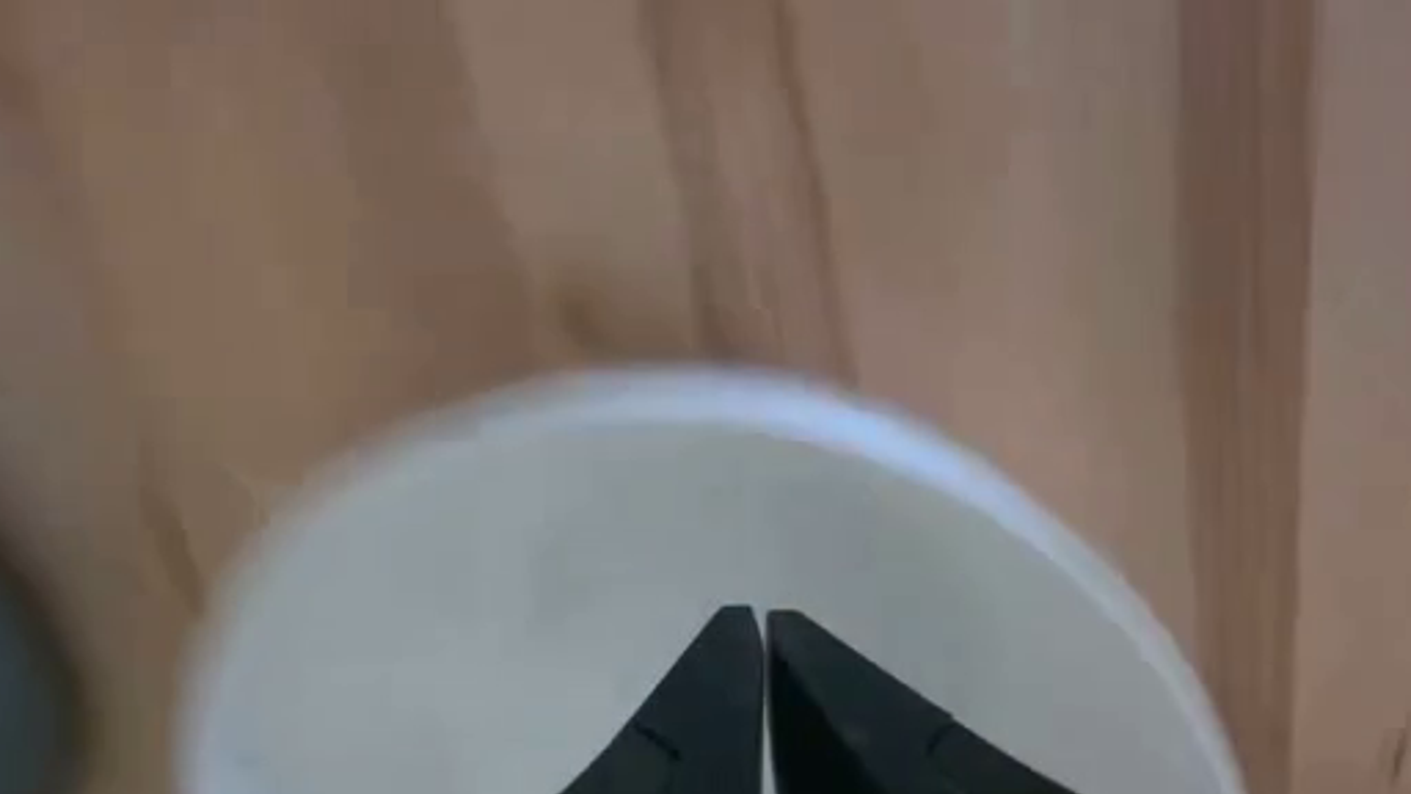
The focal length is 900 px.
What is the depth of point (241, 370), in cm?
19.0
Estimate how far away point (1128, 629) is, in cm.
16.9
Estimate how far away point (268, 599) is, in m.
0.192
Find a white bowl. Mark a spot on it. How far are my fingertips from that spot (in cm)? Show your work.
Where the fingertips would meet: at (783, 647), depth ≈ 10.9 cm
White bowl: at (483, 583), depth ≈ 19.2 cm
Forward = object depth - fingertip depth = 19.2 - 10.9 = 8.3 cm
Right of the fingertips ≈ -5.6 cm
Down from the fingertips ≈ 0.0 cm
Straight-line distance = √(forward² + right² + down²) = √(8.3² + (-5.6)² + 0.0²) = 10.0 cm
